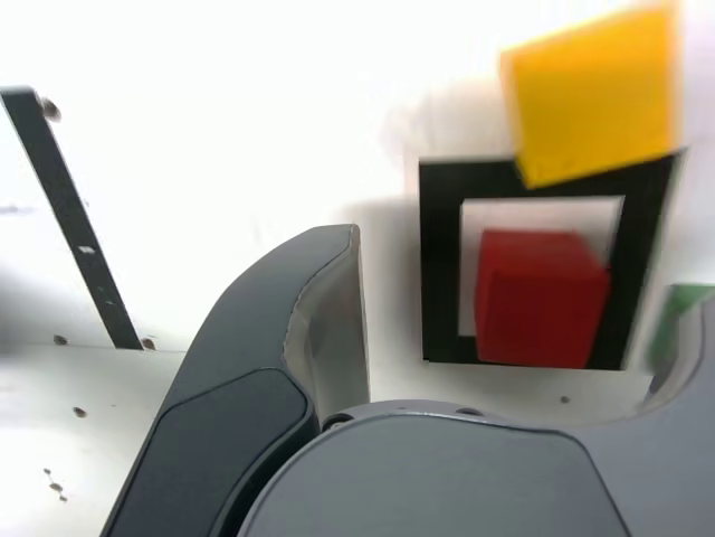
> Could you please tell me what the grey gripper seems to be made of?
The grey gripper seems to be made of plastic.
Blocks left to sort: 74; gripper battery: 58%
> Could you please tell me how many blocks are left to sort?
There are 74 blocks left to sort.
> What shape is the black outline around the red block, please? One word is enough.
Square
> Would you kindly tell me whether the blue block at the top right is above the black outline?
The block at the top right is actually yellow rather than blue, and it overlaps the top edge of the black outline.
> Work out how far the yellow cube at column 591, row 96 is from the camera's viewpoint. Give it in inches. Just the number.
4.9
